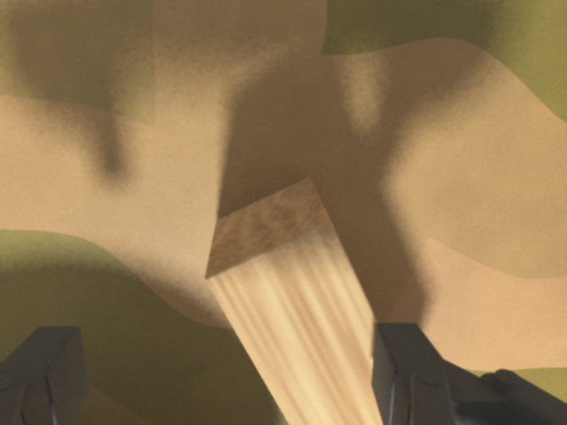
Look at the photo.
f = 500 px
In the tool frame, what's the up/down move from the current aim to the block (meters)? Leave out the unit. Positive means up.
0.011
What planar move lines the claw up with point <221, 215>, no forward motion (meters)? Leave out the unit. Use signs: + is right and up.
-0.006, 0.020
Tell me whether point <505, 136> or point <229, 123> is closer to the end effector's fingertips.
point <229, 123>
